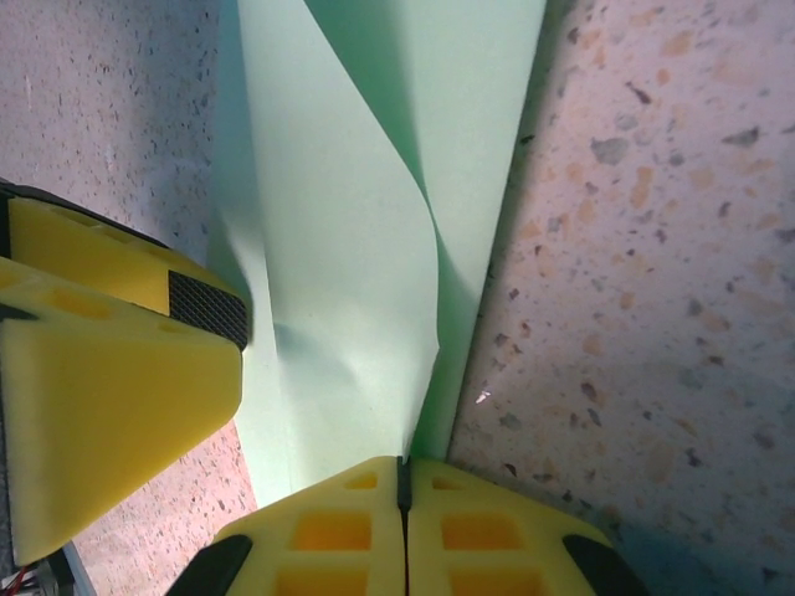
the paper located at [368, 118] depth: 9 centimetres
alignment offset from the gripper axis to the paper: 1 centimetre to the left, 6 centimetres up
